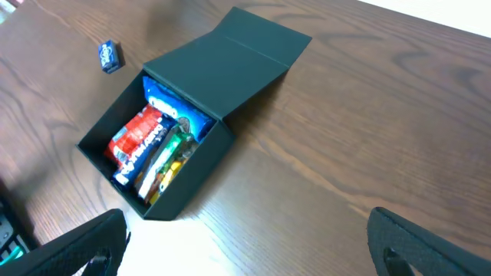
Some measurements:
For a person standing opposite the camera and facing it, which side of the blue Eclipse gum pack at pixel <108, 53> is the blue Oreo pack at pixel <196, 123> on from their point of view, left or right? left
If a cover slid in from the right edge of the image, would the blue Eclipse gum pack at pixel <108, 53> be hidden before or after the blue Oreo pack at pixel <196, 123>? after
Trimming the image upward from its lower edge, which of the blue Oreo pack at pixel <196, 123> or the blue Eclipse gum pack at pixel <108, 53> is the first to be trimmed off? the blue Oreo pack
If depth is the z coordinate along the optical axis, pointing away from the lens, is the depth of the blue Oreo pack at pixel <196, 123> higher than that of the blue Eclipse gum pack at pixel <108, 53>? no
